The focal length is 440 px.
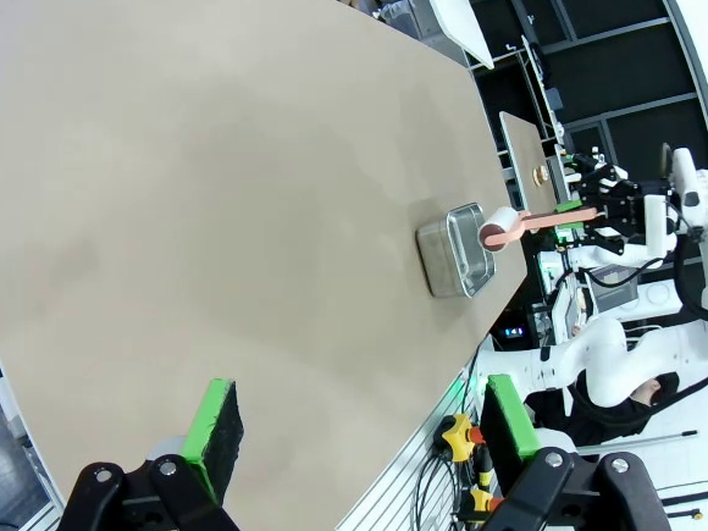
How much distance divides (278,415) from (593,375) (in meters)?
0.841

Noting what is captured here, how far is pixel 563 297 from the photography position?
2.264 meters

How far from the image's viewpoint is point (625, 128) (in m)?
3.881

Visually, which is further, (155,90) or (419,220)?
(419,220)

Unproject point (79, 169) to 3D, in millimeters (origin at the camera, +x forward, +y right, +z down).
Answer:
(246, -178, -63)

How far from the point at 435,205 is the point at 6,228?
0.613m

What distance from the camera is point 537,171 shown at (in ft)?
7.603

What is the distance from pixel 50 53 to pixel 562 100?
490.2 cm

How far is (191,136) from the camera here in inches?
12.97

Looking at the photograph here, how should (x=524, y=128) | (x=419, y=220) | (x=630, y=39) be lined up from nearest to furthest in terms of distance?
1. (x=419, y=220)
2. (x=524, y=128)
3. (x=630, y=39)

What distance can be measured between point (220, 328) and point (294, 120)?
237mm

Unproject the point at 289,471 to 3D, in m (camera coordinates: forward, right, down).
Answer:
(0.346, -0.054, 0.175)

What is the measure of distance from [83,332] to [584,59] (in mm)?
5027

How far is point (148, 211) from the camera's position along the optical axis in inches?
11.31

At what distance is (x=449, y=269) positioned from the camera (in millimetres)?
597

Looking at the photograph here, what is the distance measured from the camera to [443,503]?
2.778ft

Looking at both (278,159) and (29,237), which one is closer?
(29,237)

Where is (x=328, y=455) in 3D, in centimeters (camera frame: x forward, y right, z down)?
(39.0, -2.4, 17.9)

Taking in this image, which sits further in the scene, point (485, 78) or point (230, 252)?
point (485, 78)

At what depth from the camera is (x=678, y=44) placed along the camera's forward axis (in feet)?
10.775

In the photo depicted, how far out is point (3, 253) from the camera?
19.6 centimetres

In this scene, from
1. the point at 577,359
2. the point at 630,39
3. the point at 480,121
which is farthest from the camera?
the point at 630,39

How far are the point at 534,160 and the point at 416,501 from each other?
207.0cm
